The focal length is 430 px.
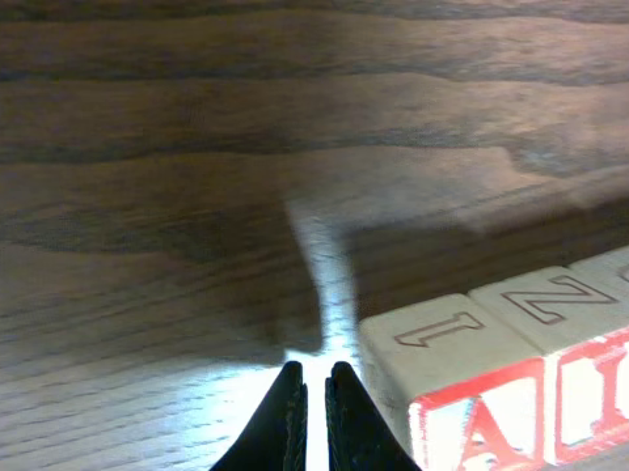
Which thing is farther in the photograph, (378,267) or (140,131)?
(378,267)

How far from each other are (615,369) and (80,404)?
4.54 inches

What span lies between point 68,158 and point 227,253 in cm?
3.5

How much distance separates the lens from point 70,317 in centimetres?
8.8

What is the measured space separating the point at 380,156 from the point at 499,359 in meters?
0.049

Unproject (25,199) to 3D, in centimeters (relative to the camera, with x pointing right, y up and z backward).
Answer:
(-5.5, 0.7, -8.0)

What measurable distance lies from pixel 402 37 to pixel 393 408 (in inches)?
3.03

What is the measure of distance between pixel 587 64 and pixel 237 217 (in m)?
0.089

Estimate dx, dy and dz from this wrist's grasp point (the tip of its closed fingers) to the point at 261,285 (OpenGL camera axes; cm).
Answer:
(-1.1, 2.2, -0.1)

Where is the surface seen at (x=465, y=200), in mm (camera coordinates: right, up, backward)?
(36, 8, -102)

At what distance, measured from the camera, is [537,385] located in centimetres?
8.4

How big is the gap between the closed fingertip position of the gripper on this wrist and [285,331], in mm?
14

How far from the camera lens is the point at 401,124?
9.3 cm

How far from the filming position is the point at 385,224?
0.325 feet

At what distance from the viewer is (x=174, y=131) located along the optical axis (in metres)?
0.083

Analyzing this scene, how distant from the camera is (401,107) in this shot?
0.302 ft

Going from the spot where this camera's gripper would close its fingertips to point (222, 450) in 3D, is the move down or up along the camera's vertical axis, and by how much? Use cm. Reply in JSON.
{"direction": "down", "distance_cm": 2.0}

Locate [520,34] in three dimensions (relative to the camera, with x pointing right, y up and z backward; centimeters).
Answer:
(4.6, 4.5, -9.4)

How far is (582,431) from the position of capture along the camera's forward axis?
90 mm

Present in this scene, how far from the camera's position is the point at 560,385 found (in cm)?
8.5

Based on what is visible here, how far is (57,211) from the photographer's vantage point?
82mm

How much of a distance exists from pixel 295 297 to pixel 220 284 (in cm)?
1.7

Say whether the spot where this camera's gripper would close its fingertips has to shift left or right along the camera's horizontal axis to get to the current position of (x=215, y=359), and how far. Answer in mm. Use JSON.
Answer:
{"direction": "left", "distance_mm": 22}

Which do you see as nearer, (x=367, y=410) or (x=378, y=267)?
(x=367, y=410)
